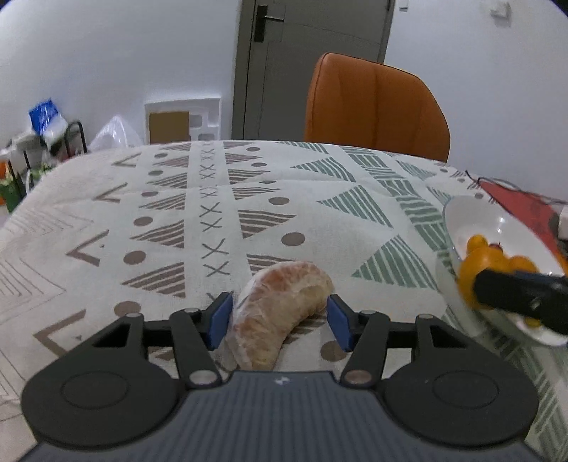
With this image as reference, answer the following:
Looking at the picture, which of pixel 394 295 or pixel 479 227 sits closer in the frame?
pixel 394 295

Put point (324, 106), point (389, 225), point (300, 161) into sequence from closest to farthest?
point (389, 225), point (300, 161), point (324, 106)

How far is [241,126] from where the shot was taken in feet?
4.823

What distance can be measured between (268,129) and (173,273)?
149.9 cm

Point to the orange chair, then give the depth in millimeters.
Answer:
[373, 107], 611 millimeters

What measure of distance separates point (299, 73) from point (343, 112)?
0.993m

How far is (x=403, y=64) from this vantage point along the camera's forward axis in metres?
1.134

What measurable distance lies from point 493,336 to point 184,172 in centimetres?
35.2

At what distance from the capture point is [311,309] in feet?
0.528

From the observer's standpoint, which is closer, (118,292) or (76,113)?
(118,292)

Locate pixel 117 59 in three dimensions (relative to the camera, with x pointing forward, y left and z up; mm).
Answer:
(1025, 933, 1010)

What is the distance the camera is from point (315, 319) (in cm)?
16.3

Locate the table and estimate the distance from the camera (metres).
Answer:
(213, 199), 0.239 metres

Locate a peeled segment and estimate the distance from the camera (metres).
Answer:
[280,309], 0.151 metres

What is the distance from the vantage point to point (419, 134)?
0.646m

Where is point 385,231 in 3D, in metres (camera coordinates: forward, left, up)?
(0.236, -0.099, 0.005)

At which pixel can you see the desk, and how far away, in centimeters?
(170, 220), 21.4 centimeters

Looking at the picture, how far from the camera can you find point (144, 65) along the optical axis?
110.5 centimetres

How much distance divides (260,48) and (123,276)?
4.833 feet

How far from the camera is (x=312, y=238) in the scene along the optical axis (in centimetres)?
21.3

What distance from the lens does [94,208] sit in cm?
21.8
